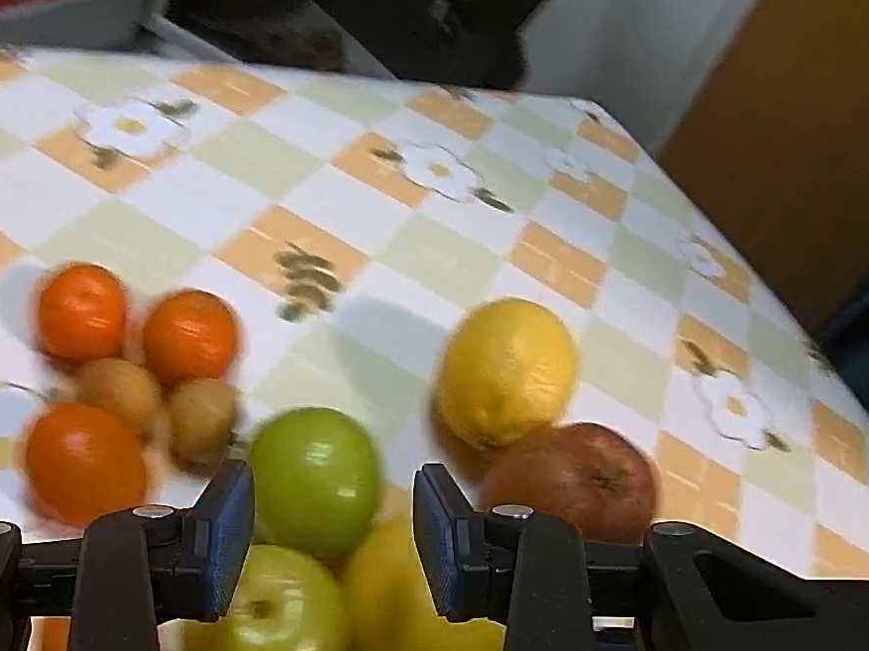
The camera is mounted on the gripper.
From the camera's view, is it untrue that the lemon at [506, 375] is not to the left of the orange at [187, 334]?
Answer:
No
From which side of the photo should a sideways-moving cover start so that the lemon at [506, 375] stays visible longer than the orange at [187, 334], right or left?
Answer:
Left
